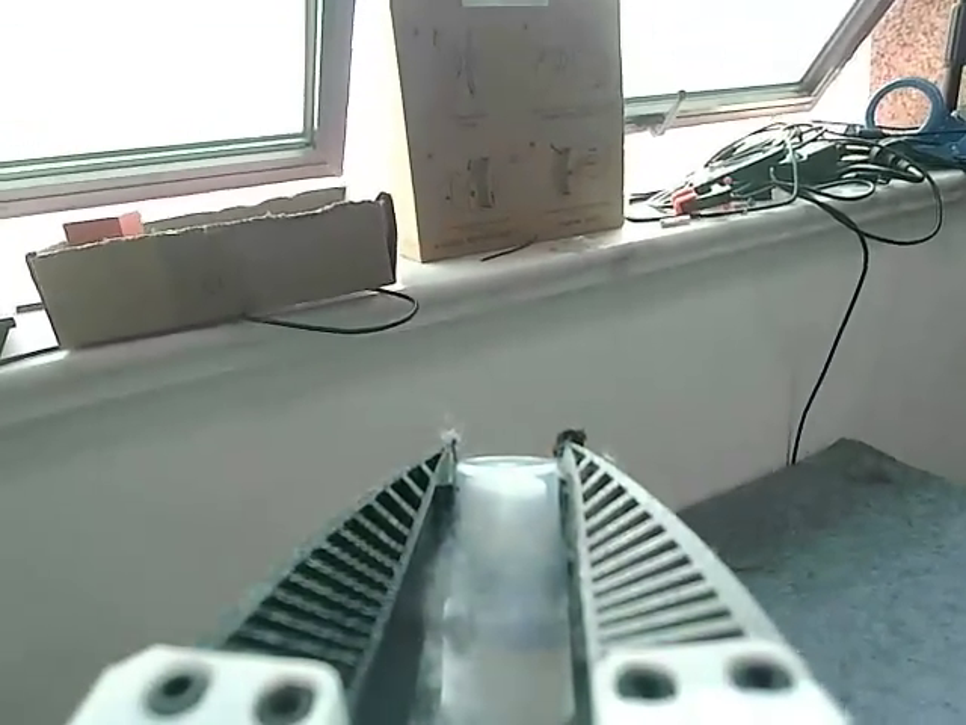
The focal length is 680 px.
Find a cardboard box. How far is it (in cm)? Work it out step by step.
Position in the image: (230, 265)
Edges: (42, 301), (393, 231)
Span in the image = √((393 - 42)² + (301 - 231)²) = 358 px
Physical span ≈ 18.2 cm
Distance = focal length · physical span / span in the image = 680 · 18.2 / 358 = 34.6 cm
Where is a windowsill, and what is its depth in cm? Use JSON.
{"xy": [458, 287], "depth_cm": 44.6}
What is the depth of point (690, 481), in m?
0.633
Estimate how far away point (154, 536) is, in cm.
41.5
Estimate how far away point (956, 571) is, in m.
0.509
